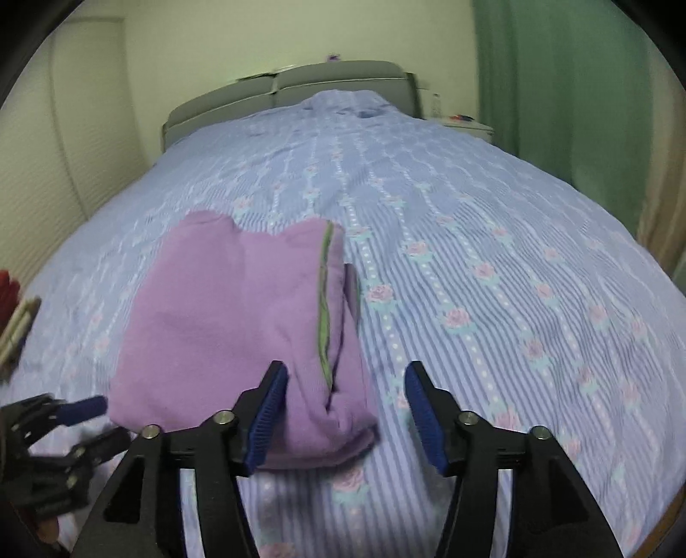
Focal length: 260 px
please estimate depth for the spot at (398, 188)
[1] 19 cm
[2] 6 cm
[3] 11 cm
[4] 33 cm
4
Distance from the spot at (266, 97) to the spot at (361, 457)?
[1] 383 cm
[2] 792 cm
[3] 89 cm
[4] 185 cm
4
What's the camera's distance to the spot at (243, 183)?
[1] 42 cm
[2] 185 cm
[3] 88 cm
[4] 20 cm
1
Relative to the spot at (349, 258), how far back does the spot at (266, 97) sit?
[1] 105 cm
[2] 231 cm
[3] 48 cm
1
